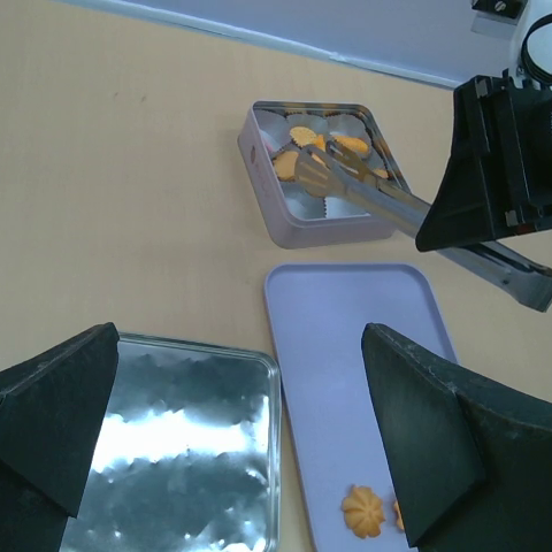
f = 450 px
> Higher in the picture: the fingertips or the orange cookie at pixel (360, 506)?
the fingertips
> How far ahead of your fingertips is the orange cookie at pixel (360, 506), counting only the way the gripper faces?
1.5 centimetres
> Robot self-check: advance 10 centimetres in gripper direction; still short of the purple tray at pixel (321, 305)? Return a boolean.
true
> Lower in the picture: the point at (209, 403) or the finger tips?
the point at (209, 403)
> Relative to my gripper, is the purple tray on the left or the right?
right
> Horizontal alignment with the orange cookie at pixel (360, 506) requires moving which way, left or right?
right
